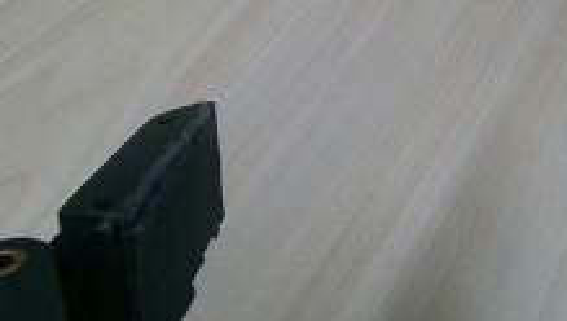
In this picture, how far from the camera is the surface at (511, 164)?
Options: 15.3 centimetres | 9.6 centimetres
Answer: 15.3 centimetres
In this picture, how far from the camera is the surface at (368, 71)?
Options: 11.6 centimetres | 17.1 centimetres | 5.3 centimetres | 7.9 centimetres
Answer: 17.1 centimetres
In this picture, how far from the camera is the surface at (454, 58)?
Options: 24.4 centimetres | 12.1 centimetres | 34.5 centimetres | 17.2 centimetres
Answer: 17.2 centimetres
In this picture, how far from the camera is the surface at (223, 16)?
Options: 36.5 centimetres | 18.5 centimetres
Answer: 18.5 centimetres
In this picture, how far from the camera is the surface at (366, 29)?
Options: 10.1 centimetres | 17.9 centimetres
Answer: 17.9 centimetres
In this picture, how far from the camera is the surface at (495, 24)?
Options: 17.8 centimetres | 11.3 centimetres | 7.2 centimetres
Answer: 17.8 centimetres
